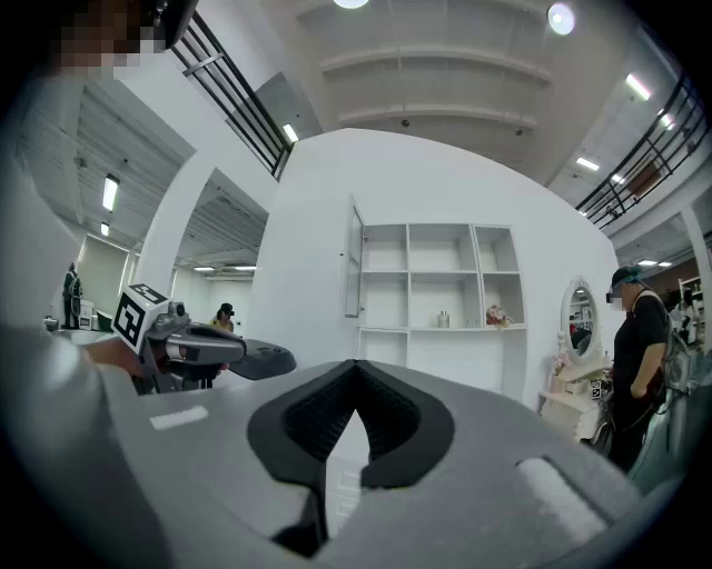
Is it more than 440 millimetres from the camera to the shelves at (441, 278)? yes
Please report the distance between the lens and point (491, 185). (in millimetres) ~1135 millimetres
Find the distance between point (478, 213) and the shelves at (441, 278). (in millimetres) ~692 millimetres
What's the length of the vector from point (496, 356) to point (491, 185)? (in millimetres) ~1406 millimetres
Camera-wise, point (409, 377) or point (496, 356), which is closer? point (409, 377)
Who's farther from the camera here, point (487, 329) or point (385, 349)? point (385, 349)
